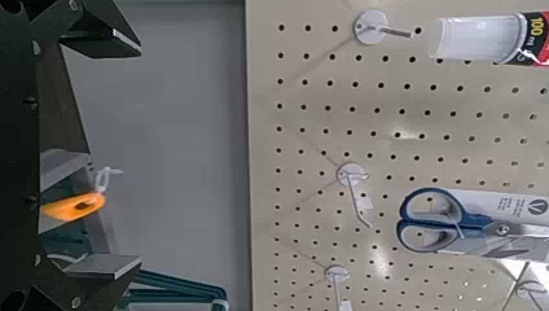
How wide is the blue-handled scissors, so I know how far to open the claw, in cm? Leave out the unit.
8.7
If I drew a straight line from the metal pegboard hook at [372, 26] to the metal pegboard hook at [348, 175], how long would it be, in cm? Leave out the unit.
17.6
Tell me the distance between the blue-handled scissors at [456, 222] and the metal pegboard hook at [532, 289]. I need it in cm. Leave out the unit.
26.9
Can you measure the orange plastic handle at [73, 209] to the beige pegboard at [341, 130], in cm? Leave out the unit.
28.2
